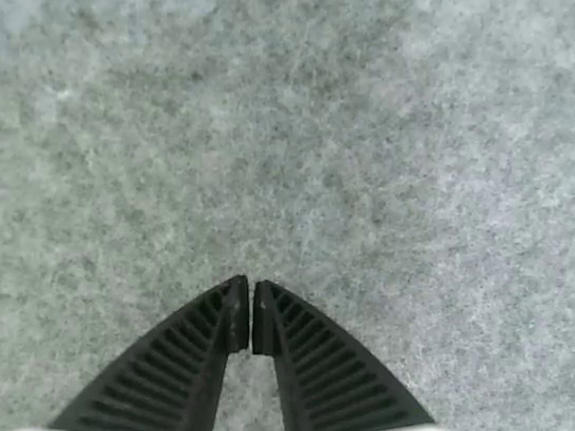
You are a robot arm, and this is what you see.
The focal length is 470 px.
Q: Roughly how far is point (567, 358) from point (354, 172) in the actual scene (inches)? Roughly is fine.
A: Approximately 3 in.
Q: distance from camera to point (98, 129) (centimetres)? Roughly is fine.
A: Approximately 12 cm.
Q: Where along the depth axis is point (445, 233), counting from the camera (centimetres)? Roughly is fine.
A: Approximately 14 cm.
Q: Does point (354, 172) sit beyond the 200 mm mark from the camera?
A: Nope.
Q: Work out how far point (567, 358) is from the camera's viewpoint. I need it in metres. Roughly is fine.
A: Approximately 0.14 m.
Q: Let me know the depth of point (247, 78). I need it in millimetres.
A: Approximately 127 mm.
